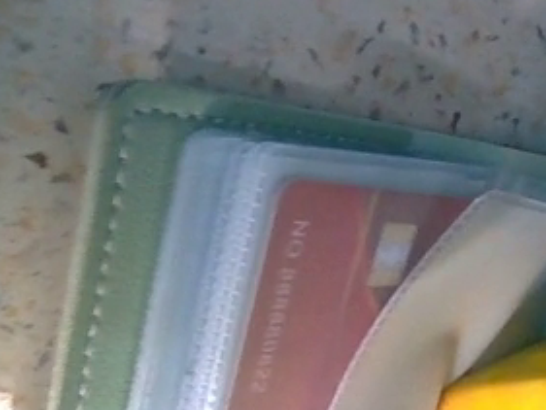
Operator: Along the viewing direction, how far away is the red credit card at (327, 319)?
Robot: About 0.116 m.
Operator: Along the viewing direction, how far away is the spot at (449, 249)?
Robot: About 0.131 m.
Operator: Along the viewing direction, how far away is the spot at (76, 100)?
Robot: About 0.098 m.
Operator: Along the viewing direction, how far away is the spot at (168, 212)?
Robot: About 0.098 m.
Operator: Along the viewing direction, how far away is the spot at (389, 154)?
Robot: About 0.121 m.
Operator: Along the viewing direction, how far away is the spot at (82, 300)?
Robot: About 0.098 m.
